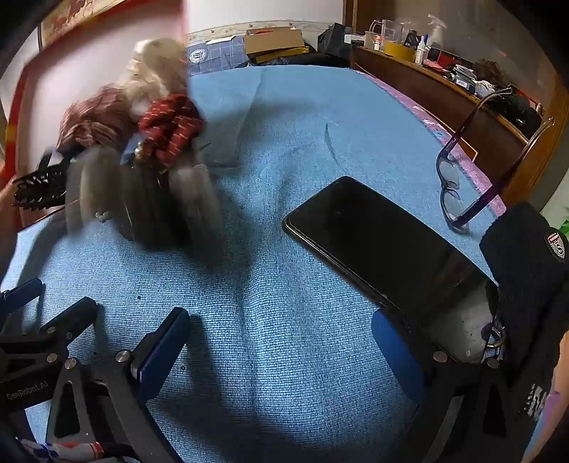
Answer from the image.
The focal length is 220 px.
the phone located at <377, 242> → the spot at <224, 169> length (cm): 14
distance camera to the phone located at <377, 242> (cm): 13
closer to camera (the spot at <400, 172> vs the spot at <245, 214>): spot at <245, 214>
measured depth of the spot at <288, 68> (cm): 43
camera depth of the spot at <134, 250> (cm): 14
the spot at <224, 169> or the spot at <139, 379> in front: spot at <139, 379>
